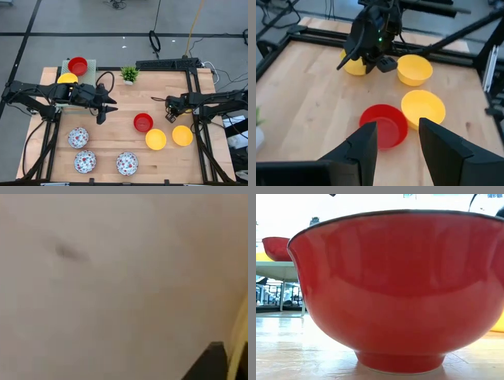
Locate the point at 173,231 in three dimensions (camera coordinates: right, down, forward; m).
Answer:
(0.019, -0.021, 0.121)

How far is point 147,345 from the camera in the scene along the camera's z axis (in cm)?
13.0

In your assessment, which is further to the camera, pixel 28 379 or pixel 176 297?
pixel 28 379

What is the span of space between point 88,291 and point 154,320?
0.029 meters

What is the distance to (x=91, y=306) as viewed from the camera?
0.438ft

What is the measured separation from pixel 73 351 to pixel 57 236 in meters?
0.047

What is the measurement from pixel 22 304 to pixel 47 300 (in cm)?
1.1

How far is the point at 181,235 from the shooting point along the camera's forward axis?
120mm

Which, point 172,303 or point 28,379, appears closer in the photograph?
point 172,303

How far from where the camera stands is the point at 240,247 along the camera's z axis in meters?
0.115

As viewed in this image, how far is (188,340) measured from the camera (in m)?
0.125

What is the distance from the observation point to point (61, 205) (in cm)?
13.1

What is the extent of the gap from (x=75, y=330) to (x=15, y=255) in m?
0.038

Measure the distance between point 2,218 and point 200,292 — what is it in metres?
0.083

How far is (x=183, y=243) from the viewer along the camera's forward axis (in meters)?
0.120

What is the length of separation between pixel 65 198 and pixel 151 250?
0.038 meters

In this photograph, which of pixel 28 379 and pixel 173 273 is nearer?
pixel 173 273

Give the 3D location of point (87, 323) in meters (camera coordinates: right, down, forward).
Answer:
(-0.014, 0.015, 0.135)

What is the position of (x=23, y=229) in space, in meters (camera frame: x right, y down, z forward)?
(-0.038, -0.023, 0.137)

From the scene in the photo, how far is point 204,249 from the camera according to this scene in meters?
0.118

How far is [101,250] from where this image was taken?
0.129 metres
